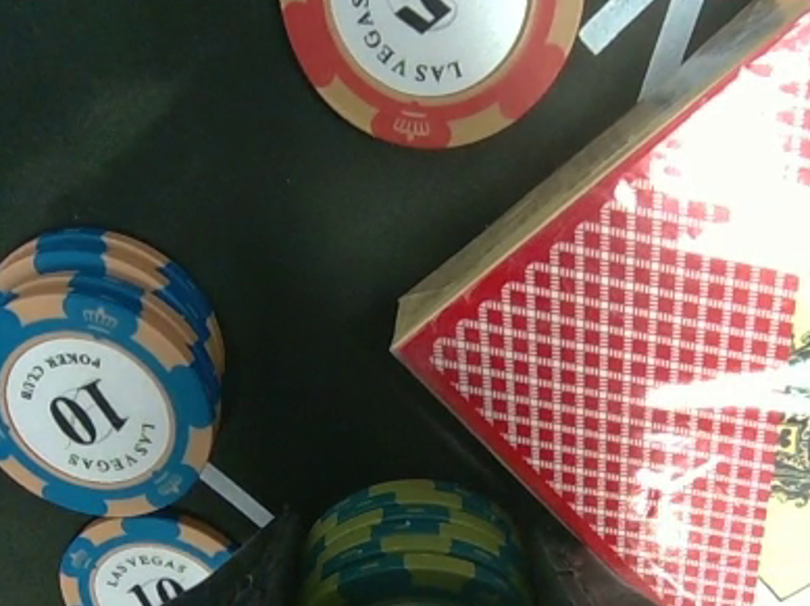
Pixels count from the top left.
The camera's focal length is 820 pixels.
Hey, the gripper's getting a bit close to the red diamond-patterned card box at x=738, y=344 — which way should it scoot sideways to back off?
Left.
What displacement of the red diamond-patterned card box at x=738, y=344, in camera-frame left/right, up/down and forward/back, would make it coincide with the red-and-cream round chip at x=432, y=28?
4.0 centimeters left / 4.2 centimeters up / 0.1 centimeters back.
